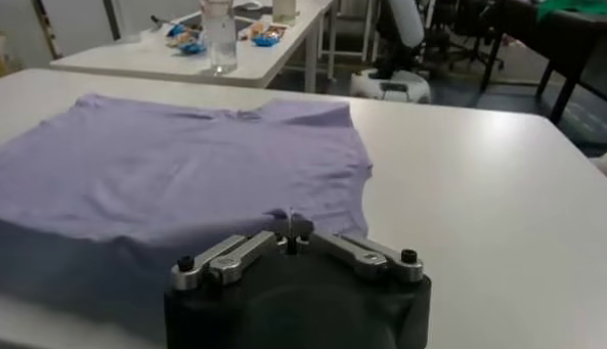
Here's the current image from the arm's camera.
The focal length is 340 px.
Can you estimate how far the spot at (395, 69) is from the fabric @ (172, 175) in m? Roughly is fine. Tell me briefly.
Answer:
It's about 2.2 m.
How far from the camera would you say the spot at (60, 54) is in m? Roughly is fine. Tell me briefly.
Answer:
Maybe 0.9 m.
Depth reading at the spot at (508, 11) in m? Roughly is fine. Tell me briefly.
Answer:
The camera is 2.4 m from the spot at (508, 11).
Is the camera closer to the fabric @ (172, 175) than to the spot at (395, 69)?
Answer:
yes
